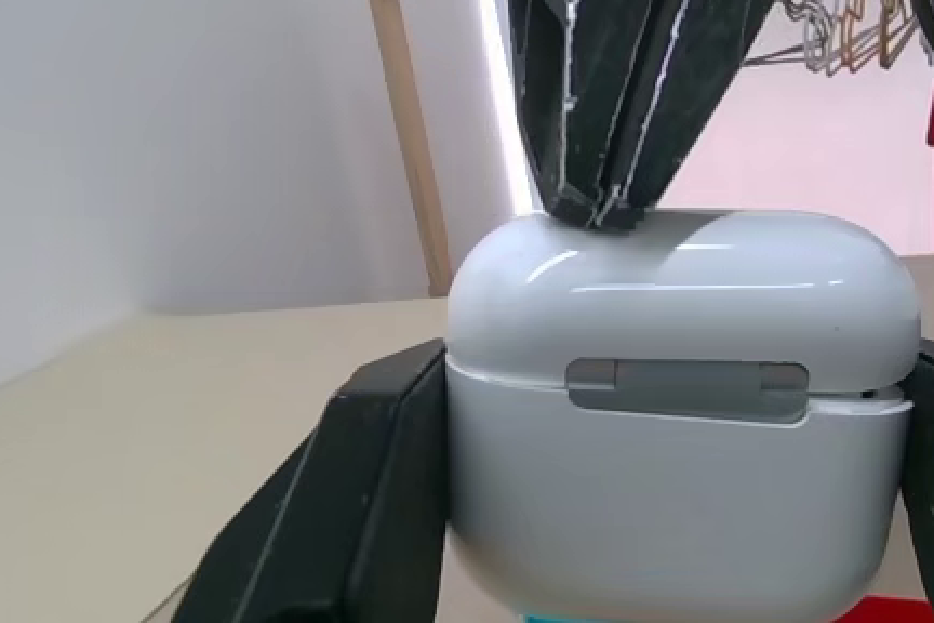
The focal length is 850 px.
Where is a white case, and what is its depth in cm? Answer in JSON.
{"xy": [641, 513], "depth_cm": 8.8}
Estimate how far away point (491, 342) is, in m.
0.084
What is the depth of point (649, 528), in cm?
8.8
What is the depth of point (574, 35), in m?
0.084
